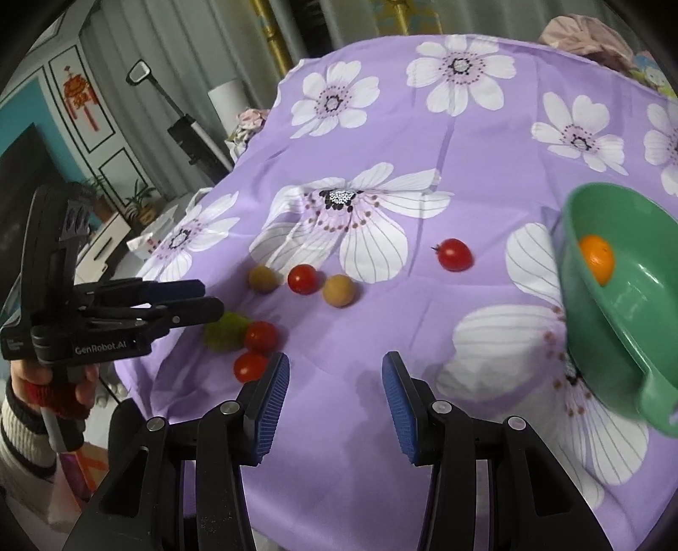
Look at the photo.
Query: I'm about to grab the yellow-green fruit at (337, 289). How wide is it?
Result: 0.027 m
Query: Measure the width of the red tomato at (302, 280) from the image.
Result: 0.028 m
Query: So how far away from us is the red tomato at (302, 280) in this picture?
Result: 0.229 m
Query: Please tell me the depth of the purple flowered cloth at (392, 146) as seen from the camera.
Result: 0.396 m
